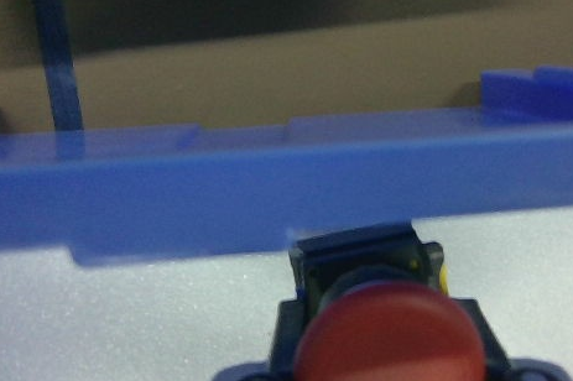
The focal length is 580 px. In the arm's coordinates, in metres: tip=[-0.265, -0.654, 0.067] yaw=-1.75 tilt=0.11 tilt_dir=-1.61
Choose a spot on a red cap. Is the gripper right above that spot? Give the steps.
Red cap: pixel (389, 356)
Where the gripper would land: (377, 333)
Error right in the picture ≈ -0.005 m (measured parallel to the ground, though from here the point appears right of the landing spot)
Error up in the picture ≈ 0.014 m (measured parallel to the ground, though from here the point appears below the landing spot)
Picture right, in the arm's axes = (cos(yaw), sin(yaw)) = (cos(-1.75), sin(-1.75)) = (-0.178, -0.984)
Picture up, in the arm's axes = (-sin(yaw), cos(yaw)) = (0.984, -0.178)
Move = error right · picture right + error up · picture up = -0.005 · (-0.178, -0.984) + 0.014 · (0.984, -0.178) = (0.015, 0.002) m
New position = tip + move = (-0.265, -0.654) + (0.015, 0.002) = (-0.250, -0.652) m
Length of the move = √(0.015² + 0.002²) = 0.015 m
Lined up (within 0.02 m)? 0.015 < 0.02, so yes
